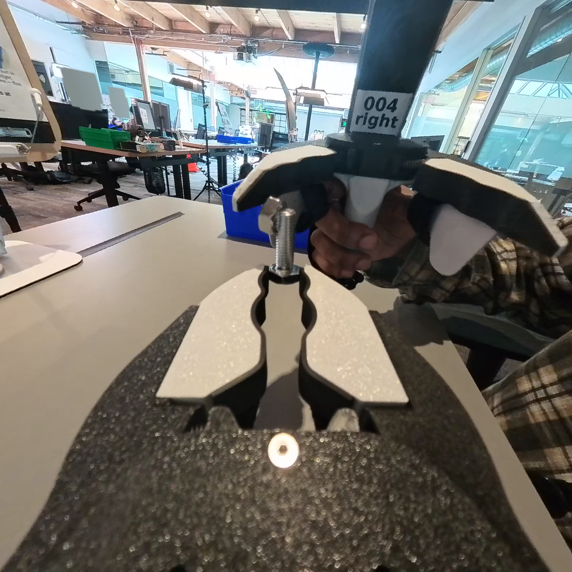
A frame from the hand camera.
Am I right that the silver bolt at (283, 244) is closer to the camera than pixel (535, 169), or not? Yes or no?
Yes
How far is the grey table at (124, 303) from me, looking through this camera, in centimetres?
Approx. 31.3 centimetres
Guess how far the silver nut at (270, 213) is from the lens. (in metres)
Approx. 0.112 metres
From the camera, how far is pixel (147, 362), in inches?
Approx. 2.8 inches
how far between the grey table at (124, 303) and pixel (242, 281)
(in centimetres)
Approx. 28.2 centimetres
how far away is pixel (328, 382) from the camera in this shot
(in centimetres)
Approx. 6.8 centimetres
